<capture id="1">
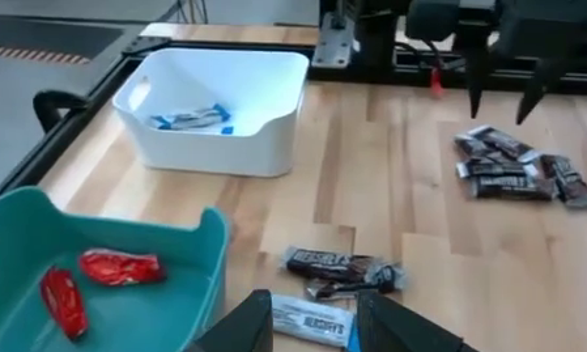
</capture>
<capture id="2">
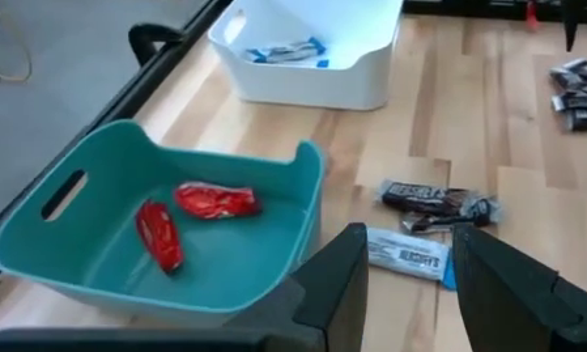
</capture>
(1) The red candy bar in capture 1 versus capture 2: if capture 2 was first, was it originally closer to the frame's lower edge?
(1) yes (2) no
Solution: 2
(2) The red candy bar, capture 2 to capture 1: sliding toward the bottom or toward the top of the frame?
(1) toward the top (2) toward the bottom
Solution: 2
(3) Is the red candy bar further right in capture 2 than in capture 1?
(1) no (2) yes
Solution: 2
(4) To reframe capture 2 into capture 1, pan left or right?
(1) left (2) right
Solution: 2
